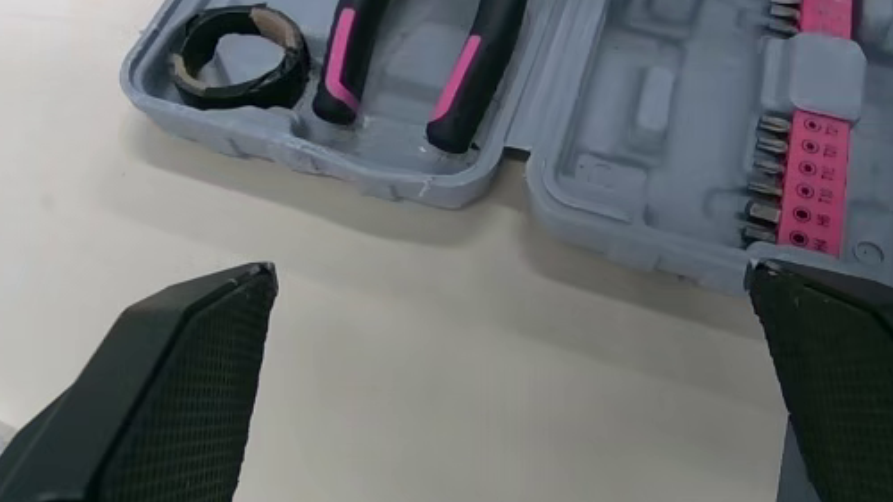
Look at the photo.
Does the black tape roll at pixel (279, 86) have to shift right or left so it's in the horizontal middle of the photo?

right

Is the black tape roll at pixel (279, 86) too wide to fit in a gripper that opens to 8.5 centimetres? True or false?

False

